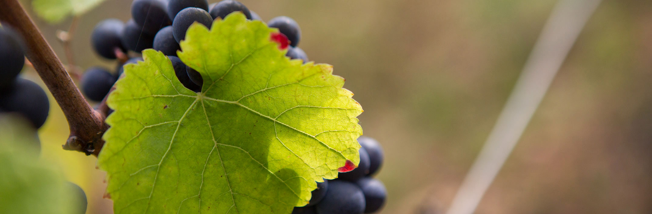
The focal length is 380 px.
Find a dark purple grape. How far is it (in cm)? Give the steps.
Position in the image: (188, 21)
Edge pixels: (172, 31), (207, 11)
Apparent span = √((207 − 172)² + (31 − 11)²) = 40 px
Real span ≈ 1.4 cm
Depth = focal length × real span ÷ apparent span = 380 × 1.4 ÷ 40 = 13.3 cm
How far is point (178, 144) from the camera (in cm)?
12.7
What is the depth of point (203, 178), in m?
0.130
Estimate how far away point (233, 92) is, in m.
0.132
